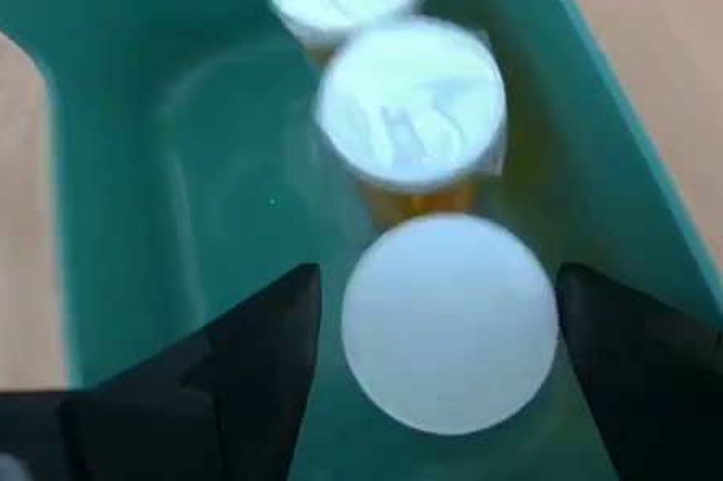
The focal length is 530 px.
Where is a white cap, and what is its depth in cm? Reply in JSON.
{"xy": [447, 301], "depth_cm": 10.8}
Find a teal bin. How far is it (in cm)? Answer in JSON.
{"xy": [207, 192], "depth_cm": 20.0}
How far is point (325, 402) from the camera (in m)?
0.168
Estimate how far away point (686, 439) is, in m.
0.067
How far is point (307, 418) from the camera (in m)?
0.167
